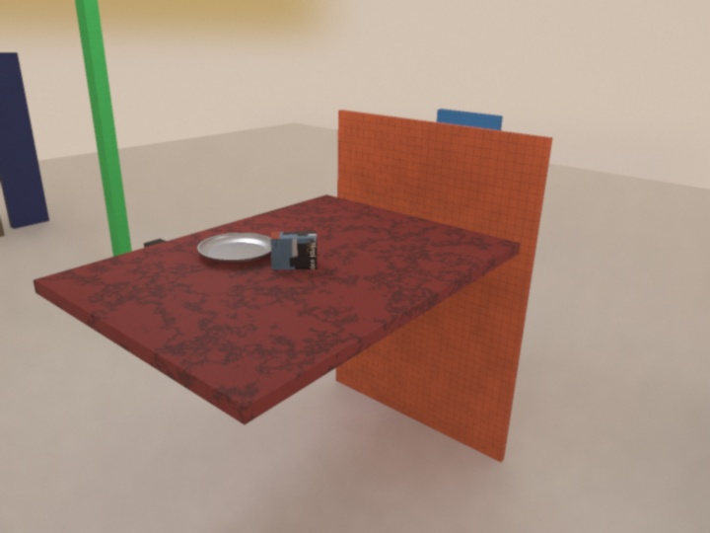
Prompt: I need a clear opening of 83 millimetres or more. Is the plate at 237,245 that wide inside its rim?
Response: yes

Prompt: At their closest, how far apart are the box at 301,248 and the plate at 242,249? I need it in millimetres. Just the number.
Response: 11

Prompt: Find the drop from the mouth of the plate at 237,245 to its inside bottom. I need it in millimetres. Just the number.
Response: 15

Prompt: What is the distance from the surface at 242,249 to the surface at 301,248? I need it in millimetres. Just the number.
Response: 171

